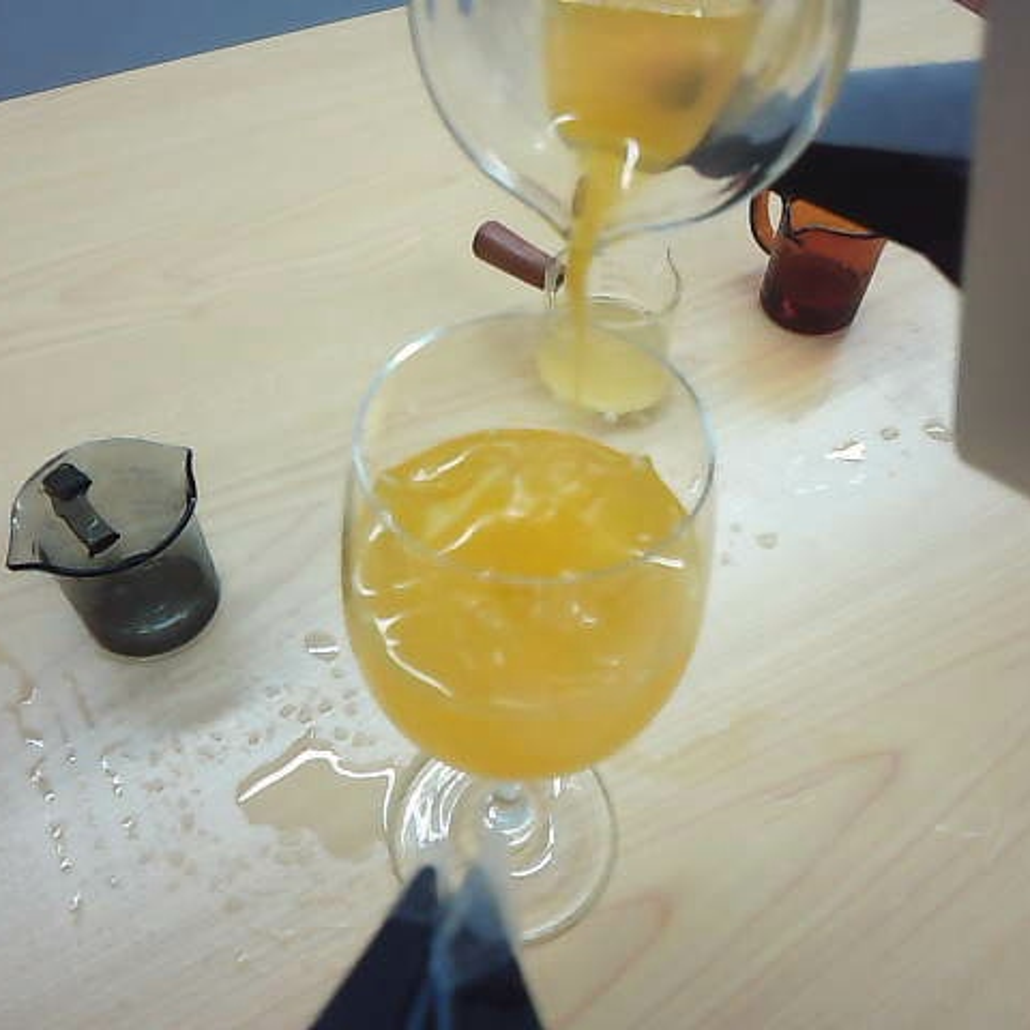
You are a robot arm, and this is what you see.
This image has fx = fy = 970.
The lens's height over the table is 327 millimetres.
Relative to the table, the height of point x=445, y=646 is 168 millimetres.
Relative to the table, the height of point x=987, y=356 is 274 millimetres.
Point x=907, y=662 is 0 millimetres above the table.
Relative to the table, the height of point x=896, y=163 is 245 millimetres.
